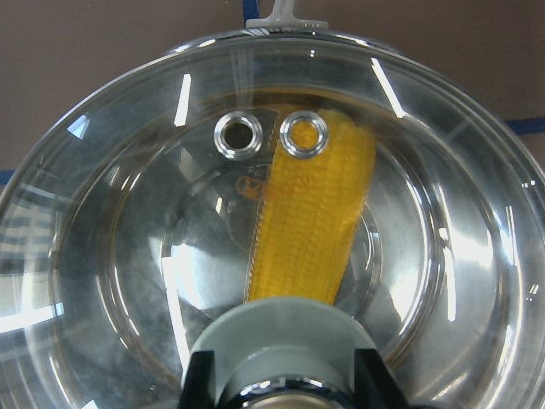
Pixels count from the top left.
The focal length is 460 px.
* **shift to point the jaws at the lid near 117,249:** left 0.087 m, up 0.024 m
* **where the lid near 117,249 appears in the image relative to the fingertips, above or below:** above
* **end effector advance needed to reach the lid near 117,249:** 0.104 m
